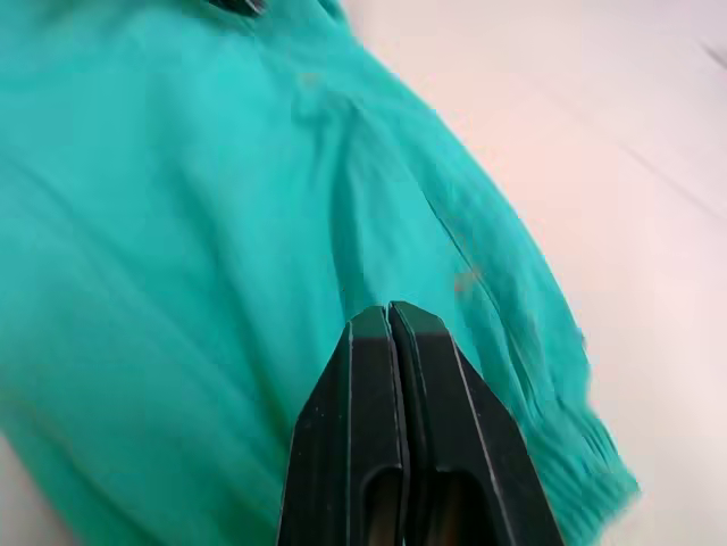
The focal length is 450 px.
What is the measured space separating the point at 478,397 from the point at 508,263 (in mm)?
105

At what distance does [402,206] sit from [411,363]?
11.2cm

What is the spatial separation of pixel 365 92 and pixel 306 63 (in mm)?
34

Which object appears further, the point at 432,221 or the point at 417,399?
the point at 432,221

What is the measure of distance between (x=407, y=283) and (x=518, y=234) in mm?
49

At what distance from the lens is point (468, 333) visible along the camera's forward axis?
154 millimetres

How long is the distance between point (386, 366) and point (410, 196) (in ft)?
0.395

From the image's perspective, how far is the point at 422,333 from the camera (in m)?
0.077

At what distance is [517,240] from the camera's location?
0.167 meters

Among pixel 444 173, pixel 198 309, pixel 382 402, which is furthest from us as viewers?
pixel 444 173

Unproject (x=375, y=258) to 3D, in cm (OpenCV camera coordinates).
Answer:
(0.4, -0.4, 15.4)

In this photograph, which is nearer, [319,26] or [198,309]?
[198,309]

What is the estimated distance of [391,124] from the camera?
19.9cm

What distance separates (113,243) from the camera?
138 millimetres

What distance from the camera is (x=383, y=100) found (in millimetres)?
210

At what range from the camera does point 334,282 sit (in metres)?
0.147

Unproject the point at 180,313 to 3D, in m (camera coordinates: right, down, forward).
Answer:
(-0.054, 0.013, 0.130)

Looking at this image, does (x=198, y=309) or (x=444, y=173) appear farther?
(x=444, y=173)

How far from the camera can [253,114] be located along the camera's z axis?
190 millimetres

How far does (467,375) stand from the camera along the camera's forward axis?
0.229 feet

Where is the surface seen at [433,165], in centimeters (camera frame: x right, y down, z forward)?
(3.0, -4.4, 19.0)

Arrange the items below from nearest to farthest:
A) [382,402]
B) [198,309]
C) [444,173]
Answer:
[382,402] → [198,309] → [444,173]

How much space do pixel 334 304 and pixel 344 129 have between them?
0.280 feet
